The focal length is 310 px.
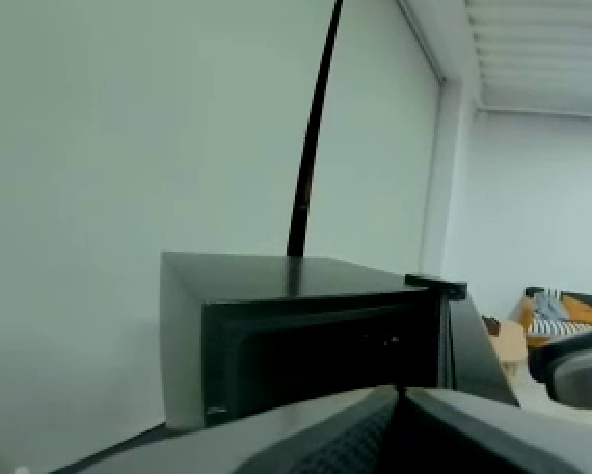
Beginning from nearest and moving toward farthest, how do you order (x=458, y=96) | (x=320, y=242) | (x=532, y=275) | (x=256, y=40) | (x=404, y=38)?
(x=256, y=40) < (x=320, y=242) < (x=404, y=38) < (x=458, y=96) < (x=532, y=275)

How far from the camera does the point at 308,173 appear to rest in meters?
1.283

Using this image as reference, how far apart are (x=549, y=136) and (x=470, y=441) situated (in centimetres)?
419.4

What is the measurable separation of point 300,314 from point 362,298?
0.089 meters

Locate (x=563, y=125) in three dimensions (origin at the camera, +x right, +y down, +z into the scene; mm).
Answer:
(3084, -1383, 2694)

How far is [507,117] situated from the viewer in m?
3.121

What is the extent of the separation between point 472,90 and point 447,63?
2.592 feet

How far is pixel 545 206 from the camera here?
112.45 inches

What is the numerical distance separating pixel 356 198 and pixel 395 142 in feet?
2.068

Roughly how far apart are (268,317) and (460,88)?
3.073m

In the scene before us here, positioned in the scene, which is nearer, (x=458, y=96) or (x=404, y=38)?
(x=404, y=38)

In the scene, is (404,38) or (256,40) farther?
(404,38)

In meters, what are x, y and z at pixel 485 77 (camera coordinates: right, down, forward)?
(2.018, -1.845, 2.850)

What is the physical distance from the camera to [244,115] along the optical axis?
1004 millimetres

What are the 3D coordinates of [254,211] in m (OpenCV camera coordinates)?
(-0.143, -0.088, 1.111)

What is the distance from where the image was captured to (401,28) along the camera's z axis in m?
1.775

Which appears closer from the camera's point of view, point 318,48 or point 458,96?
point 318,48

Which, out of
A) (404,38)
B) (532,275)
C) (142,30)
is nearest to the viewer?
(142,30)

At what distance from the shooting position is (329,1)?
3.930 ft

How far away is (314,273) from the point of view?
522 mm

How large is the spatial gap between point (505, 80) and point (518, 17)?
113.6 cm

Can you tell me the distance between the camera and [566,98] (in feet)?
8.351

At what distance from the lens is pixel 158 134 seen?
31.51 inches
